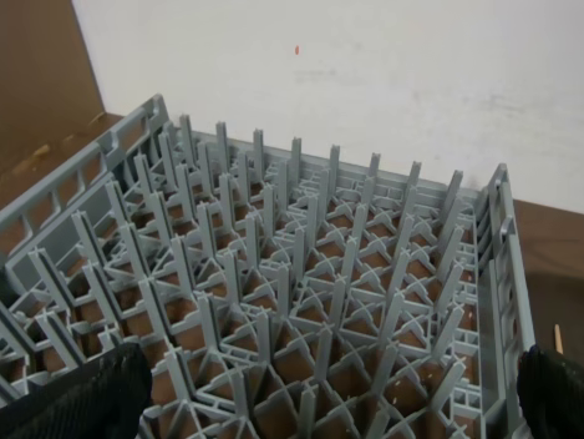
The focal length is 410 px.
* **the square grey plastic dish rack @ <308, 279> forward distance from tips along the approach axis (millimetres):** 309
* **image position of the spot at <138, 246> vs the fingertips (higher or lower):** higher
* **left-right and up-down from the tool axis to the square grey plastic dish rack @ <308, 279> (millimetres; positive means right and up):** (-24, -181)
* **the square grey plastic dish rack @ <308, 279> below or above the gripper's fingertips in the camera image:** above
